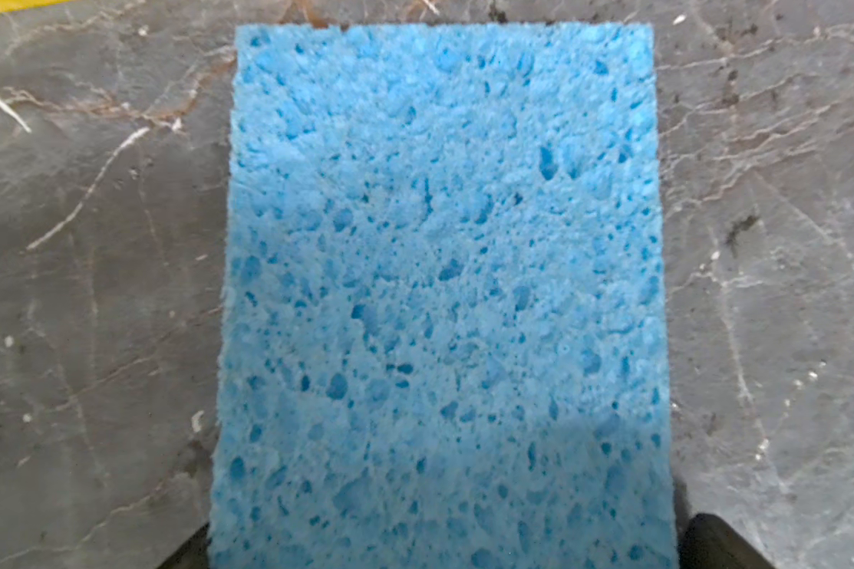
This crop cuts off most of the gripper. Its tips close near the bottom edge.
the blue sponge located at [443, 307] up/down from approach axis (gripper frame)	up: 4 cm
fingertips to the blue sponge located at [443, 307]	5 cm
